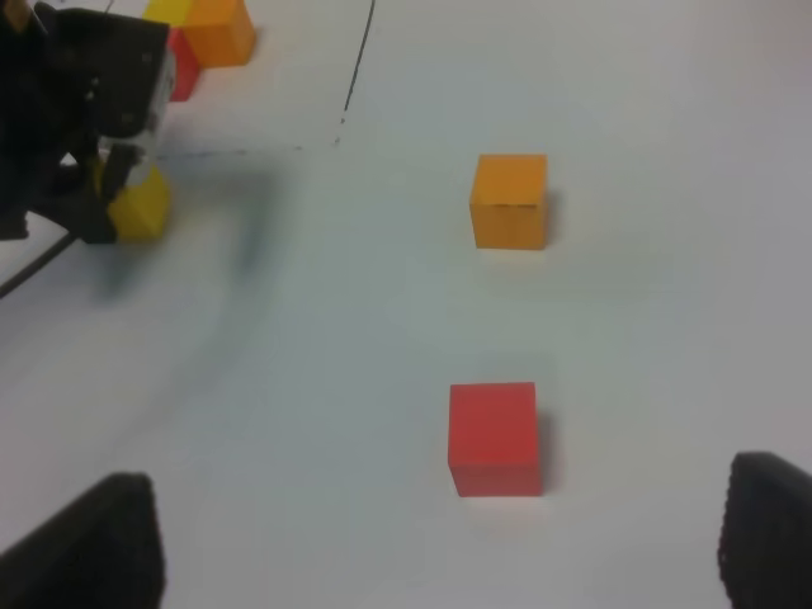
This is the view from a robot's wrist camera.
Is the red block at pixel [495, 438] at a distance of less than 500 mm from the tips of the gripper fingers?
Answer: yep
